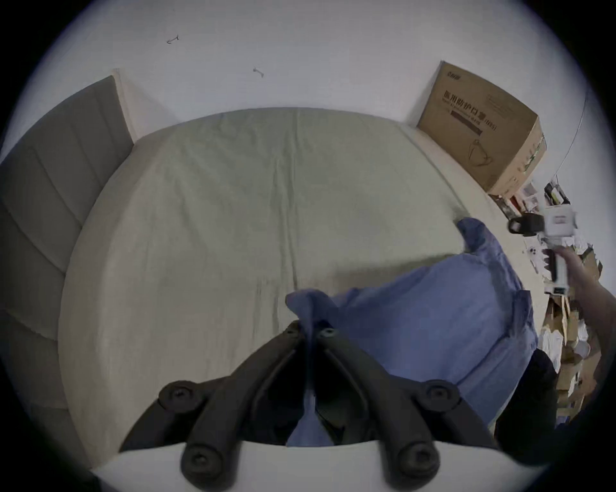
<question>Who's farther from the camera here, pixel 341,176 or pixel 403,232? Reply in plain English.</question>
<answer>That's pixel 341,176.</answer>
<question>Is pixel 167,127 less than 1 meter away from where the picture was taken?</question>
<answer>Yes.</answer>
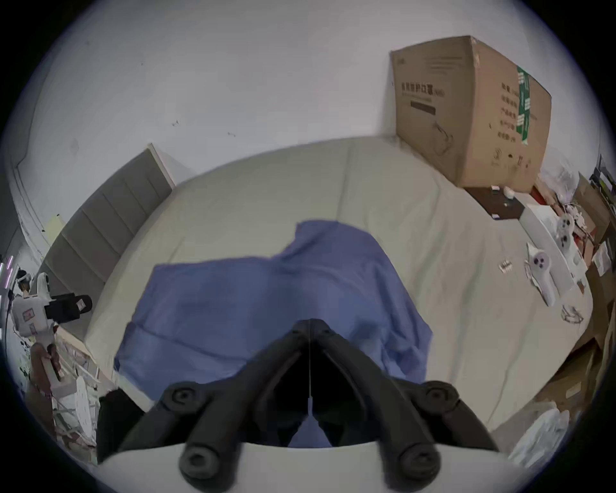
<question>Who's farther from the camera here, pixel 185,295 or pixel 455,326? Reply in plain English.</question>
<answer>That's pixel 185,295.</answer>
<question>Is pixel 406,287 less than 0.65 meters away from where the picture was taken?</question>
<answer>Yes.</answer>
